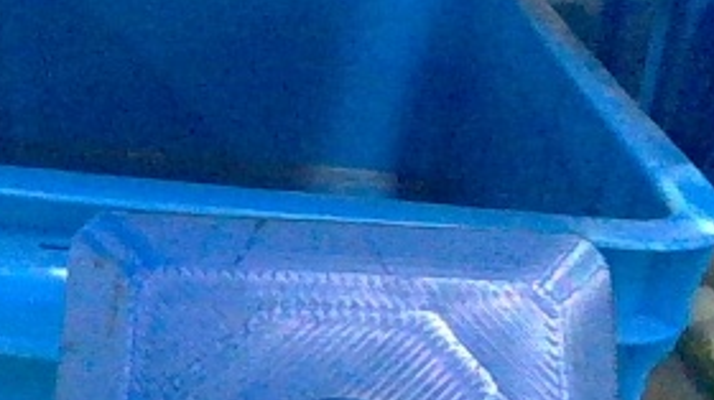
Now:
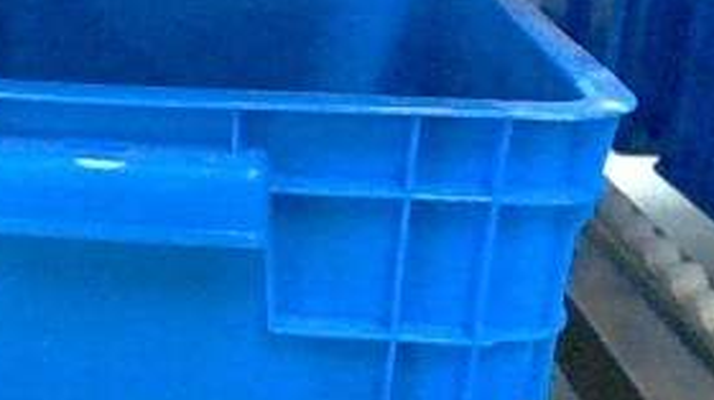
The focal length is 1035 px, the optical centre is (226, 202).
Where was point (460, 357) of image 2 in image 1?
out of view
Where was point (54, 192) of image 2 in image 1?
[23, 305]
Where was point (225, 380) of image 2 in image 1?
out of view
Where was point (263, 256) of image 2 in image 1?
hidden
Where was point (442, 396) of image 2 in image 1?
out of view
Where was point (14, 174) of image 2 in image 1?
out of view
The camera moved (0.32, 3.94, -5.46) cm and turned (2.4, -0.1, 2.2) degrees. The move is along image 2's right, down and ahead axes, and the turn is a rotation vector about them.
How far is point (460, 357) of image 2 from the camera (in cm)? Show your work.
Match in image 1: out of view, so can't triangulate
Depth ≈ 32.8 cm
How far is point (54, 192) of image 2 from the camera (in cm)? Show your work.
Match in image 1: (23, 305)
Lens distortion: small
Corrected for the turn = (23, 305) rotated by (-2.4, 0.1, -2.2) degrees = (29, 357)
Disparity in y = 357 - 192 = 165 px
Pixels from centre = 357 - 202 = 155 px
Depth = (focal length × move down - pixels from centre × move ahead) / disparity = (1035 × 3.94 - 155 × (-5.46)) / 165 = (4077.9 - (-846.3)) / 165 = 4924.2 / 165 = 29.8 cm
